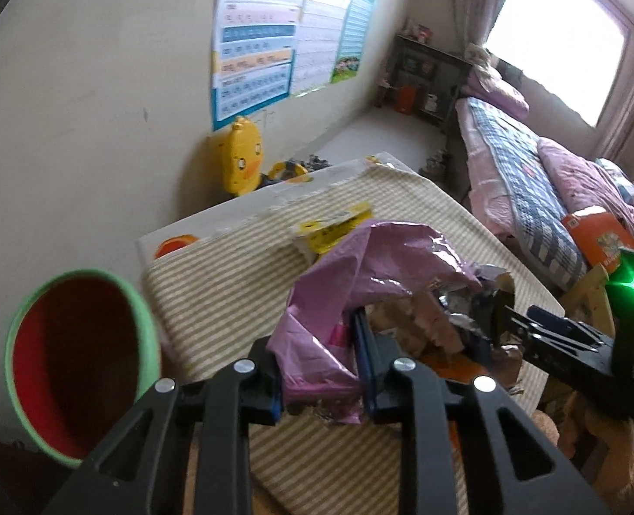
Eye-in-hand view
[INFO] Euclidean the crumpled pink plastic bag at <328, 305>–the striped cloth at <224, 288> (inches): 9
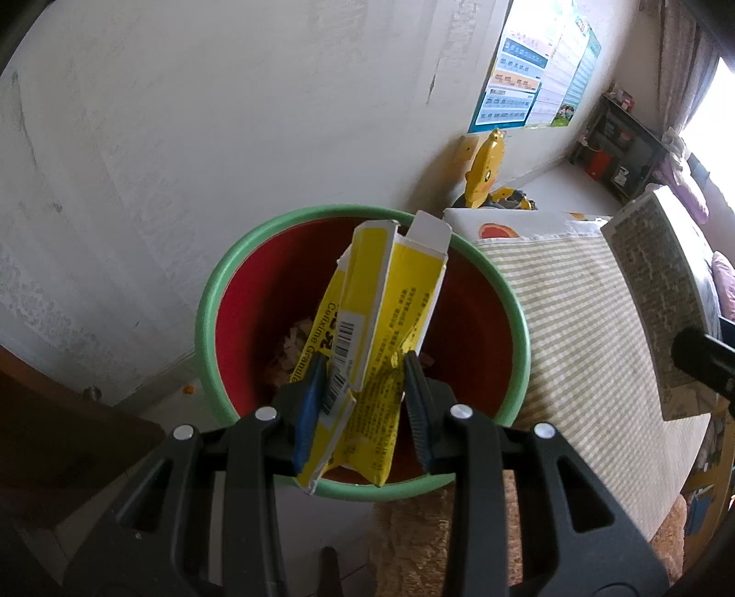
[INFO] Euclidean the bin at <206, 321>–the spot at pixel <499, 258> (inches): 11
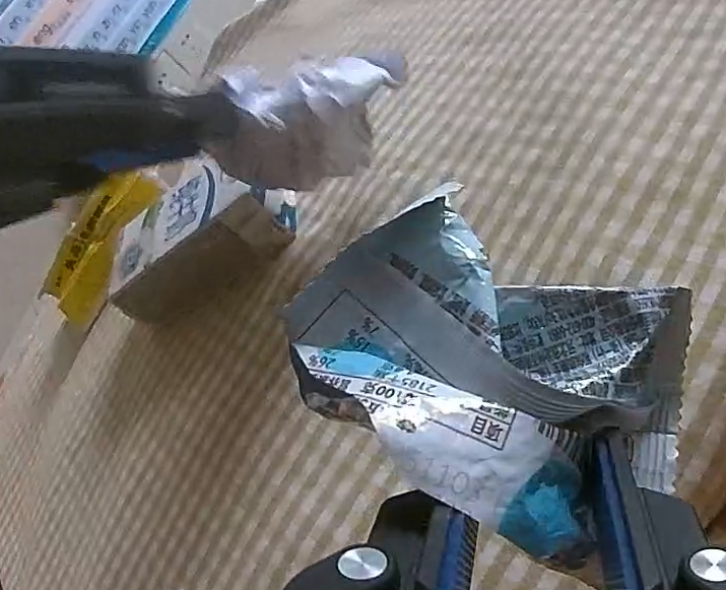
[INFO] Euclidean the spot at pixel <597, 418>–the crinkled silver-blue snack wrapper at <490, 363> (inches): 1
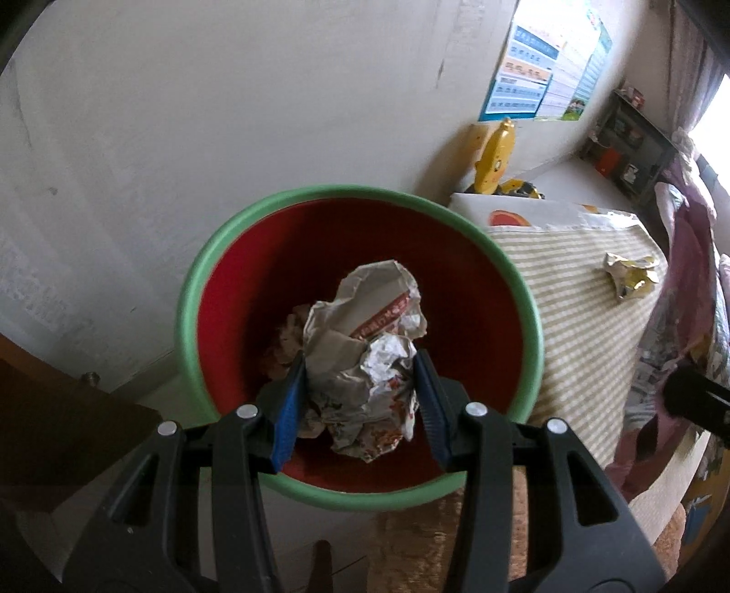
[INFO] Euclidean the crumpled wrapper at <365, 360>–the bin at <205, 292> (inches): 5
